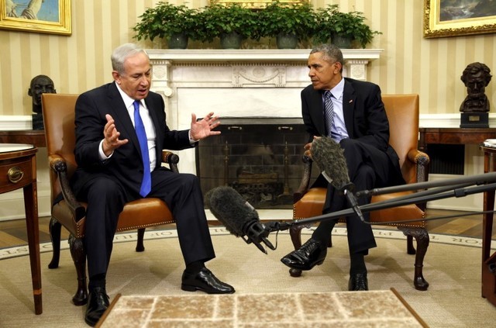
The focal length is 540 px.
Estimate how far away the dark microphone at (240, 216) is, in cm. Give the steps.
Edges: (212, 189), (273, 250)
Actual span across the view ≈ 15.1 cm
Span in the image = sqrt((273 - 212)^2 + (250 - 189)^2) = 86 px
Depth = focal length * actual span / span in the image = 540 * 15.1 / 86 = 94.8 cm
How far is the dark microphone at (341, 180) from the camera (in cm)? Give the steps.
Edges: (312, 142), (368, 223)
Actual span across the view ≈ 17.5 cm
Span in the image = sqrt((368 - 312)^2 + (223 - 142)^2) = 98 px
Depth = focal length * actual span / span in the image = 540 * 17.5 / 98 = 96.4 cm
